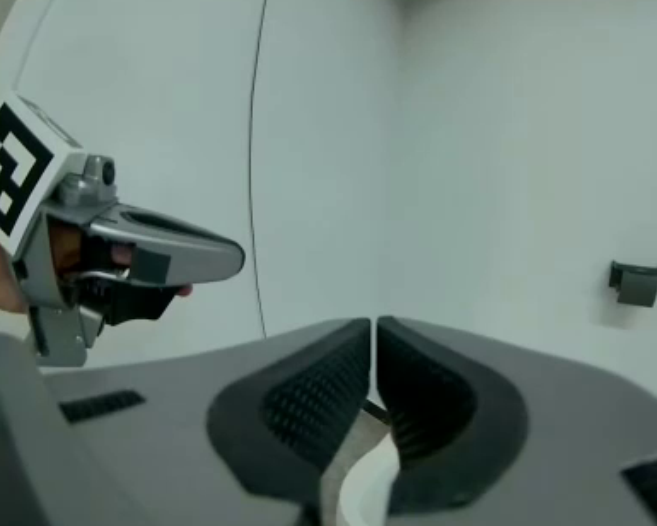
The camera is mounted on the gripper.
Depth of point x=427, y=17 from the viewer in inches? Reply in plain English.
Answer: Around 37.3 inches.
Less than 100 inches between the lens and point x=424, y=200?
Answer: yep
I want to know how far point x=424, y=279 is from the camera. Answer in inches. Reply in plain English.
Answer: Estimated at 45.7 inches.
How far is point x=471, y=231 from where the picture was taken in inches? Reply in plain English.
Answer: I'd say 38.2 inches.
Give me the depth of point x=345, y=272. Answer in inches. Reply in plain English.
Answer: Depth: 46.7 inches.
